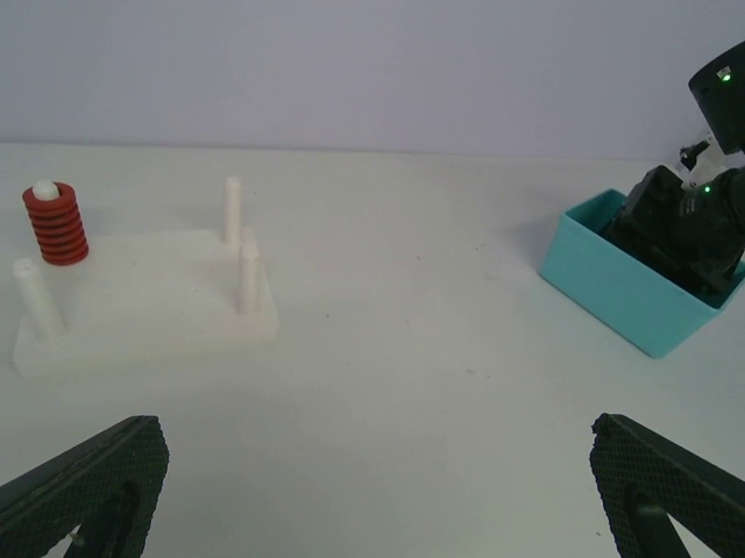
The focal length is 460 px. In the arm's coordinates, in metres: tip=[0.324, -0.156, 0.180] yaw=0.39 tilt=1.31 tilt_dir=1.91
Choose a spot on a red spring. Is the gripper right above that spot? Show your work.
Red spring: pixel (55, 220)
Going straight down, the gripper lands: below the image
Offset right in the image ~ -0.192 m
Offset up in the image ~ 0.206 m
Image right, in the arm's axes = (cos(yaw), sin(yaw)) = (cos(0.39), sin(0.39)) = (0.925, 0.380)
Image up, in the arm's axes = (-sin(yaw), cos(yaw)) = (-0.380, 0.925)
Move = offset right * image right + offset up * image up = -0.192 * (0.925, 0.380) + 0.206 * (-0.380, 0.925) = (-0.256, 0.118) m
Goal = tip + move = (0.324, -0.156) + (-0.256, 0.118) = (0.068, -0.038) m
Length of the move = sqrt((-0.256)**2 + 0.118**2) = 0.282 m
Lined up (within 0.02 m)? 0.282 >= 0.02, so no
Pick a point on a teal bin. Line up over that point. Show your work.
Teal bin: pixel (626, 295)
Going straight down, the gripper lands: below the image
Offset right in the image ~ 0.244 m
Offset up in the image ~ 0.234 m
Image right, in the arm's axes = (cos(yaw), sin(yaw)) = (cos(0.39), sin(0.39)) = (0.925, 0.380)
Image up, in the arm's axes = (-sin(yaw), cos(yaw)) = (-0.380, 0.925)
Move = offset right * image right + offset up * image up = 0.244 * (0.925, 0.380) + 0.234 * (-0.380, 0.925) = (0.137, 0.309) m
Goal = tip + move = (0.324, -0.156) + (0.137, 0.309) = (0.461, 0.153) m
Length of the move = sqrt(0.137**2 + 0.309**2) = 0.338 m
Lined up before moving (within 0.02 m)? 0.338 >= 0.02, so no
